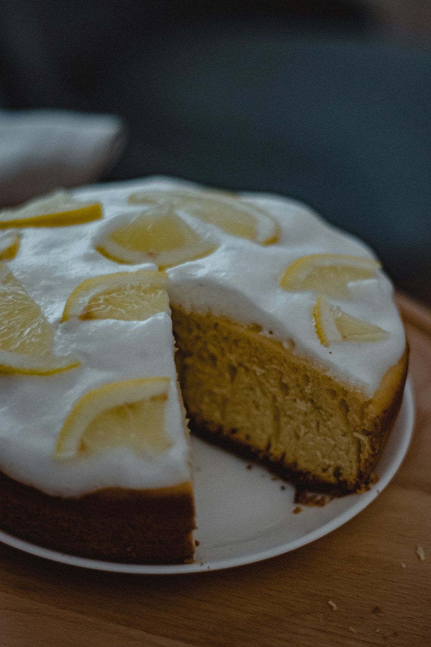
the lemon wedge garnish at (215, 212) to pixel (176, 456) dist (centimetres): 12.1
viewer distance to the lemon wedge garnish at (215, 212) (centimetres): 38.6
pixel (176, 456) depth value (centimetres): 30.6
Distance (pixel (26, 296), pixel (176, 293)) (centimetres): 5.7
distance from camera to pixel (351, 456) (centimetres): 34.5
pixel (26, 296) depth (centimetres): 33.9
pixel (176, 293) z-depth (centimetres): 35.6
